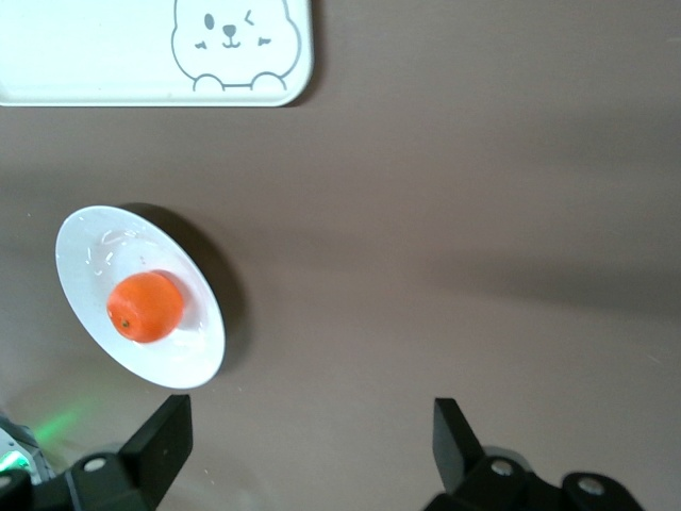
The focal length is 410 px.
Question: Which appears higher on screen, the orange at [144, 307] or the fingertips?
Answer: the orange at [144, 307]

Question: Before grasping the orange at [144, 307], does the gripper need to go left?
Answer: yes

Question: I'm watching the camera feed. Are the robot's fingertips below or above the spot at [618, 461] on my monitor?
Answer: above

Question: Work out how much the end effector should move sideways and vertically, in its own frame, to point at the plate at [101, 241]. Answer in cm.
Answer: left by 24.8 / up by 4.4

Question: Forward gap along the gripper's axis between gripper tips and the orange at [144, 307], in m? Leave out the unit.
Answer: 0.244

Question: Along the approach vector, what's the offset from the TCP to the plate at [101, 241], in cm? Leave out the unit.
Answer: 28.8

